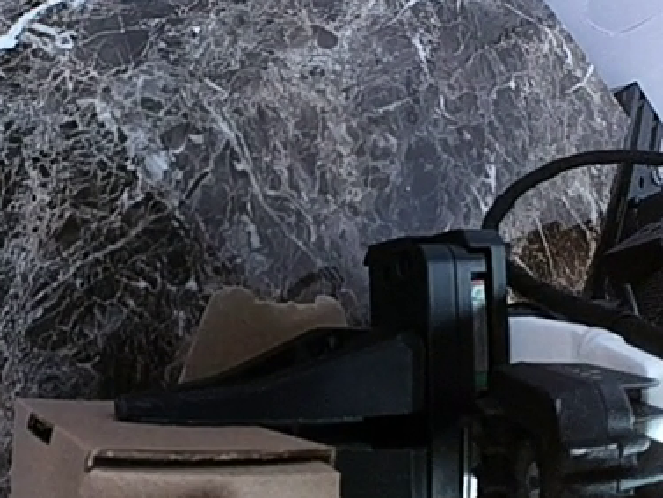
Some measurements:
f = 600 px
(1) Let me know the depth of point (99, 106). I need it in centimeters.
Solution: 23.1 centimeters
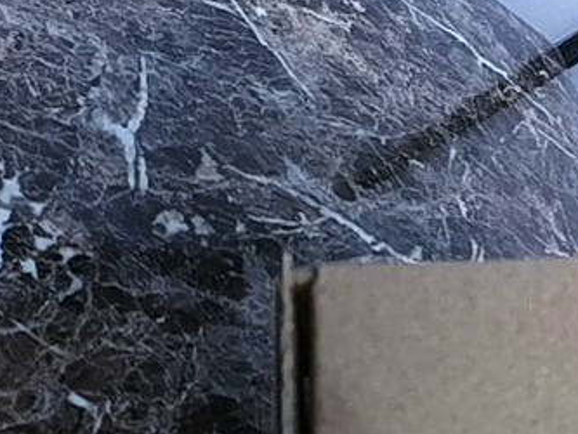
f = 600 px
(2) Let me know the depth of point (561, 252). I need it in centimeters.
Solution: 46.9 centimeters
